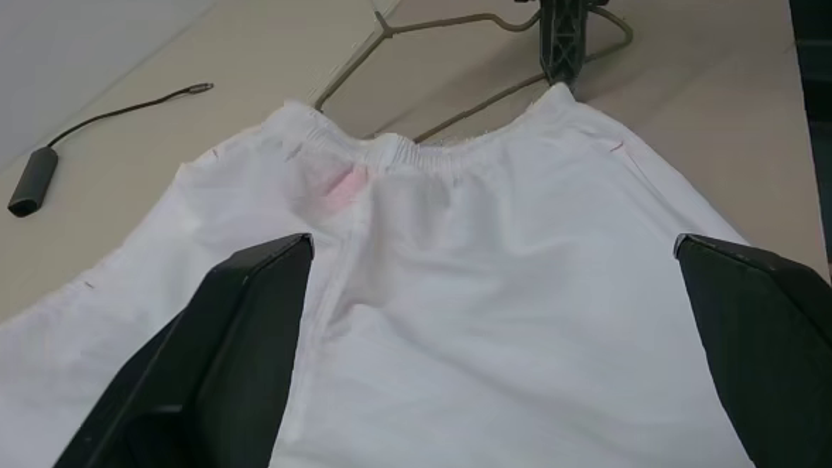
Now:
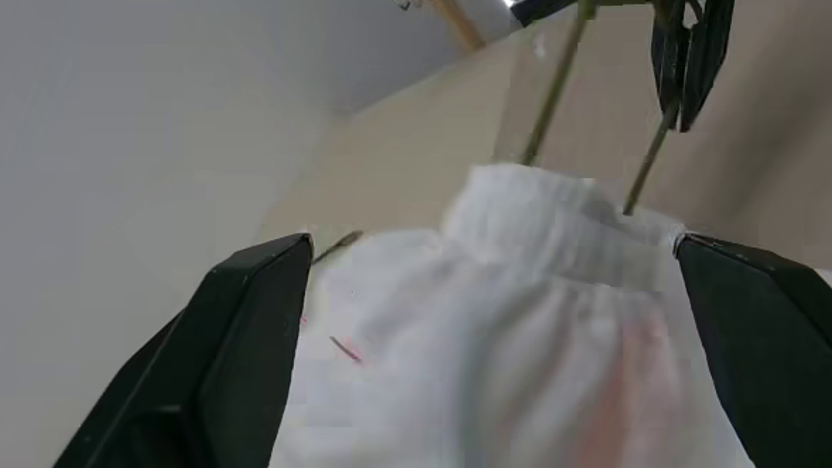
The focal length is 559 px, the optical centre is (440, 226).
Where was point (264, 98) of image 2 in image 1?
out of view
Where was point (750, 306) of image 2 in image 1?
on the gripper
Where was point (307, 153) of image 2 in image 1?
[198, 6]
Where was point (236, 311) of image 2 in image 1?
on the gripper
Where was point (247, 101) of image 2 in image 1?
out of view
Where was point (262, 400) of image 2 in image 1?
on the gripper
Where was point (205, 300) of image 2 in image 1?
on the gripper
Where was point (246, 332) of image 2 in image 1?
on the gripper
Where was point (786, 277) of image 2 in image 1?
on the gripper
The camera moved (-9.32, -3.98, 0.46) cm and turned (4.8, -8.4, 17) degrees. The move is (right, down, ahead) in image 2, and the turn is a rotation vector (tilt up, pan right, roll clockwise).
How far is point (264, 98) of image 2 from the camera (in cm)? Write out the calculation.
In image 1: out of view, so can't triangulate
Depth ≈ 84.2 cm
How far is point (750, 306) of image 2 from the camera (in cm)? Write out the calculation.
In image 1: it moves with the camera, so can't triangulate
Depth ≈ 8.2 cm
